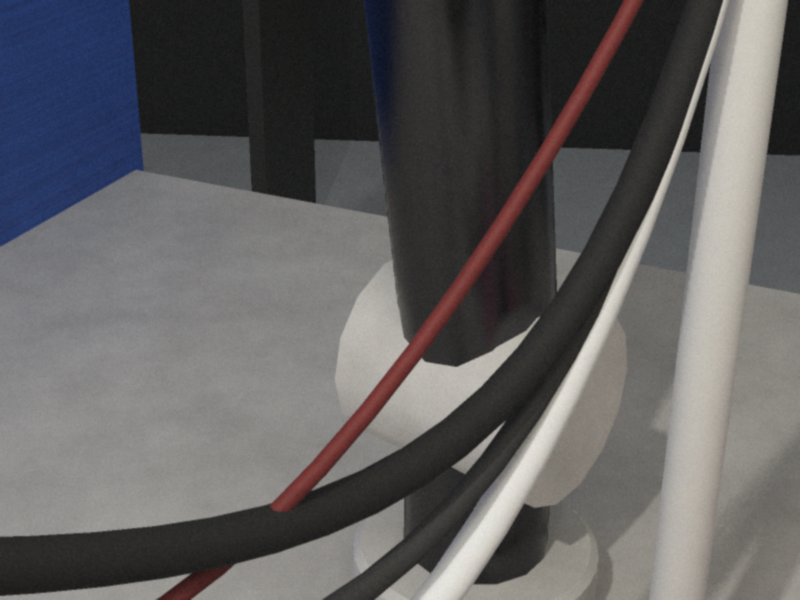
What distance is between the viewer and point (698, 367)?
0.463 meters

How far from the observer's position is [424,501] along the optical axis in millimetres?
630

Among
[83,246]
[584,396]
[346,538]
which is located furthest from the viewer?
[83,246]

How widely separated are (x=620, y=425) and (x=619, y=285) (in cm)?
44.1

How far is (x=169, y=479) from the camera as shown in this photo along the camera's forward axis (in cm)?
77.5

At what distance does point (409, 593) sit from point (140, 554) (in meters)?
0.349

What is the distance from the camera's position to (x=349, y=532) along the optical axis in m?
0.731

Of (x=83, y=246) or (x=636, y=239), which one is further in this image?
(x=83, y=246)

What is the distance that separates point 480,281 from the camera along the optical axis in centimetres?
55.3

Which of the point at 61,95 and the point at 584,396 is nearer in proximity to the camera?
the point at 584,396

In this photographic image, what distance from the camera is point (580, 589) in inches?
25.13

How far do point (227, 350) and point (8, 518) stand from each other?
0.219m

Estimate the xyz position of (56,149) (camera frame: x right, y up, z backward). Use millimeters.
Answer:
(-288, 126, -1107)

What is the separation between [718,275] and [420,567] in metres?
0.265

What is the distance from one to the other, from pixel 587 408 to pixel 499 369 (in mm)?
229

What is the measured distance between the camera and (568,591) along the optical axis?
0.634 metres

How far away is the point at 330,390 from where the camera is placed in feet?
2.845

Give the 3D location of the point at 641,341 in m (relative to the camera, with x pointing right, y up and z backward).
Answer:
(0.170, -0.029, -0.929)

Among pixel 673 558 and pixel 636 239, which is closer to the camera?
pixel 636 239

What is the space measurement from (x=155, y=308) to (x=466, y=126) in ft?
1.664

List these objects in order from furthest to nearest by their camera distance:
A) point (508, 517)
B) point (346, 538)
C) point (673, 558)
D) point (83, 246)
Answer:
1. point (83, 246)
2. point (346, 538)
3. point (673, 558)
4. point (508, 517)

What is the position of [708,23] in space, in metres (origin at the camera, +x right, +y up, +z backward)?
(0.091, 0.082, -0.391)

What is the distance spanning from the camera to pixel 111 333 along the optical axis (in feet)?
3.070
